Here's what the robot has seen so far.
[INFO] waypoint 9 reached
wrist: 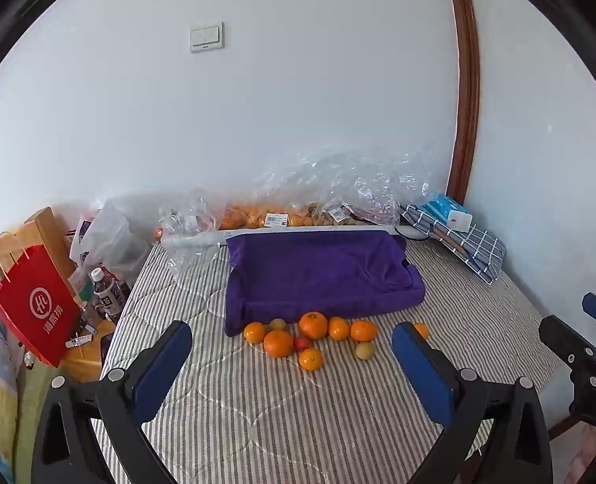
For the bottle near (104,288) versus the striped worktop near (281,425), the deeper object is the bottle.
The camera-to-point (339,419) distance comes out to 232 mm.
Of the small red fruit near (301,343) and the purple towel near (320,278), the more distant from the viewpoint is the purple towel.
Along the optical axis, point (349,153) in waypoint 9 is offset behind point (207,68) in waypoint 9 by 162 mm.
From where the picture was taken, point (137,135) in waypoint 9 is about 504 mm away.
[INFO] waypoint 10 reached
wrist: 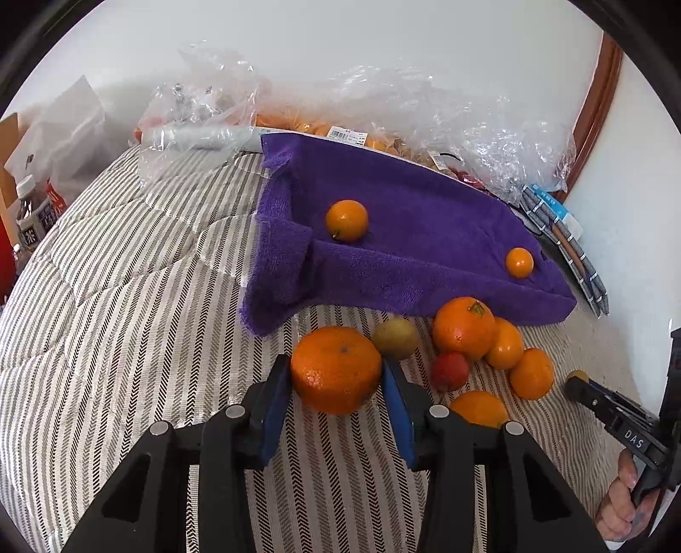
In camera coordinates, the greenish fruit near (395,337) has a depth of 134 mm.
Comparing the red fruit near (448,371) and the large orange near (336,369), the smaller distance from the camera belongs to the large orange.
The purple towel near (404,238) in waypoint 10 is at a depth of 225 mm.
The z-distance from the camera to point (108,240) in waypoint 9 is 481 mm.
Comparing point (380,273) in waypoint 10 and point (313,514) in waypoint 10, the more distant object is point (380,273) in waypoint 10.
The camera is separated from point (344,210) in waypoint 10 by 180 mm.
